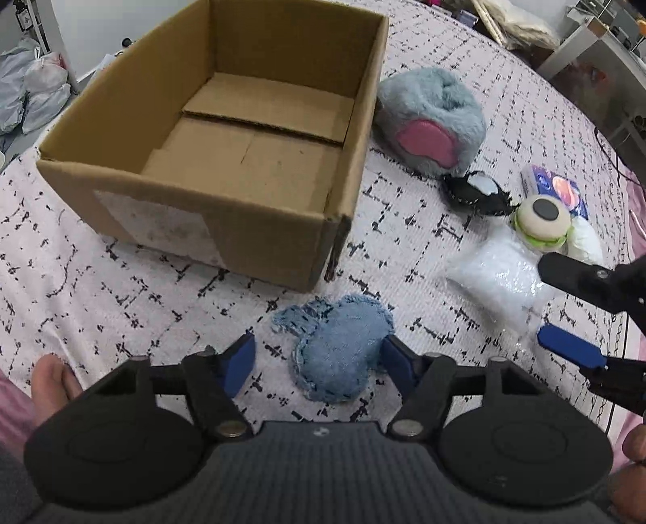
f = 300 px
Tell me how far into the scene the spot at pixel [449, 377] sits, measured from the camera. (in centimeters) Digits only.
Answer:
8.2
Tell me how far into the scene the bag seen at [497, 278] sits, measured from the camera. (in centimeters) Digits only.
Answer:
16.6
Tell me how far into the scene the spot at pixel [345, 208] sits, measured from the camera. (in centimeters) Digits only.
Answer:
9.6
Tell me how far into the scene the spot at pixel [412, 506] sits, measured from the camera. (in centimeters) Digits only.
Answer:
3.7
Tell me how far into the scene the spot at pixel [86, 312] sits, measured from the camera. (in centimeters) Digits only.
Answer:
15.4
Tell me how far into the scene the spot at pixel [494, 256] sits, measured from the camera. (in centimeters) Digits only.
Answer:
17.5
